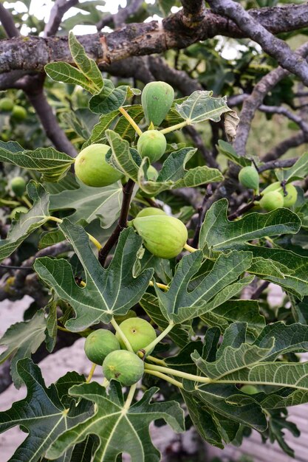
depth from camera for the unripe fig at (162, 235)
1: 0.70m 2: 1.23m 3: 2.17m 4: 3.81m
1
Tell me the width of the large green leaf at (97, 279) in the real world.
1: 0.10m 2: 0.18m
1
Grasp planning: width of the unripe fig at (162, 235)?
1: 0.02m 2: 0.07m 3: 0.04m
3
